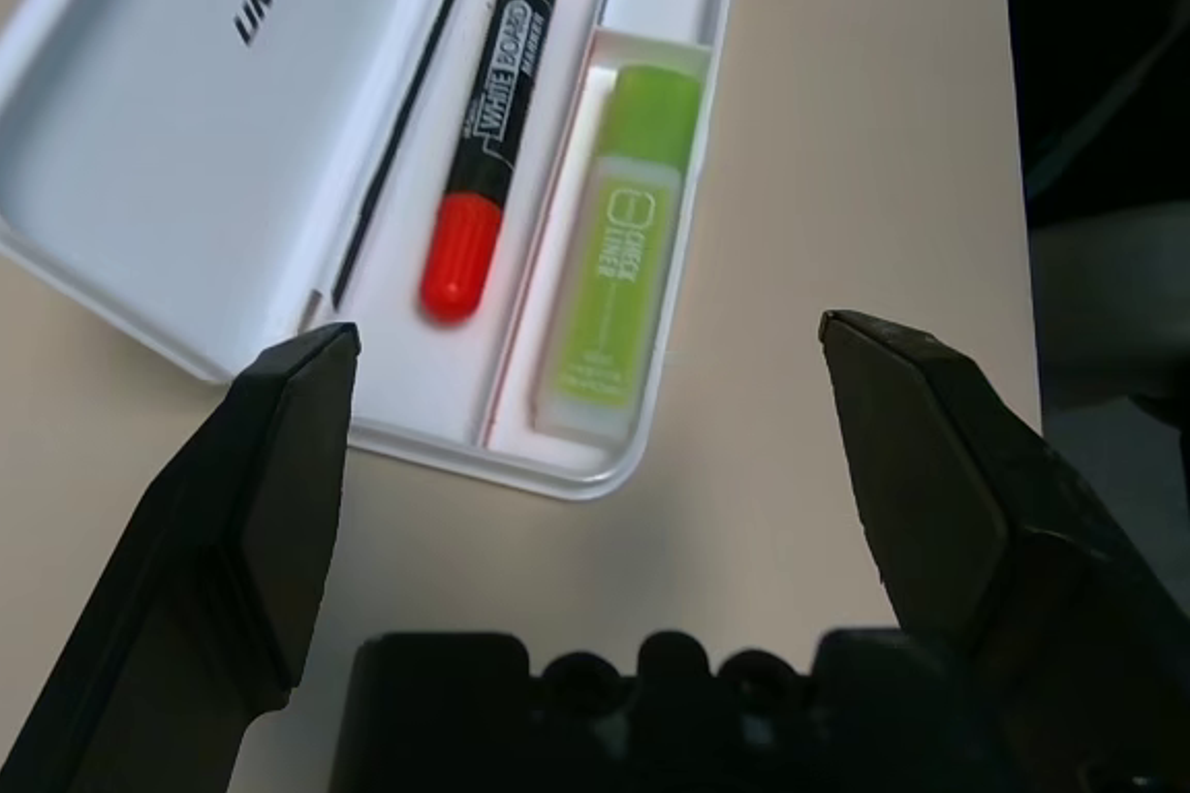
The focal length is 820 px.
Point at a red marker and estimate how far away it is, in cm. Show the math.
Location: (467, 230)
Endpoints: (461, 130), (518, 144)
Apparent span = √((518 − 461)² + (144 − 130)²) = 59 px
True span ≈ 1.6 cm
Distance = focal length × true span / apparent span = 820 × 1.6 / 59 = 22.2 cm
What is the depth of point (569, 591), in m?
0.188
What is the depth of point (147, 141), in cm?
16.4
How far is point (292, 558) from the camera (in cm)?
9.2
